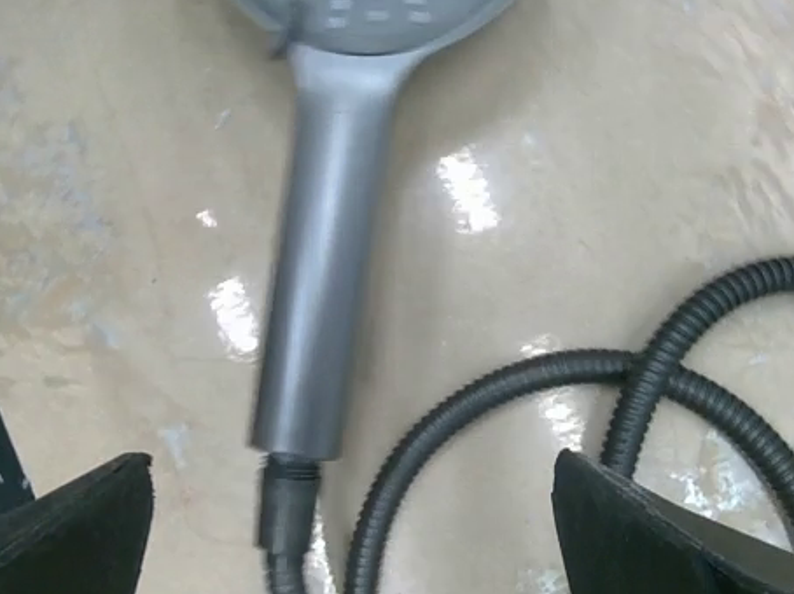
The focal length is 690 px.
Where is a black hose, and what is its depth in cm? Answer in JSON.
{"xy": [651, 374], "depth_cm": 24.0}
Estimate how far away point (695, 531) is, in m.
0.096
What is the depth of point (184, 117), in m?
0.283
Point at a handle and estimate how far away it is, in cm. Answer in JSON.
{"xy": [345, 93], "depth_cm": 21.1}
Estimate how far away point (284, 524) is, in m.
0.224
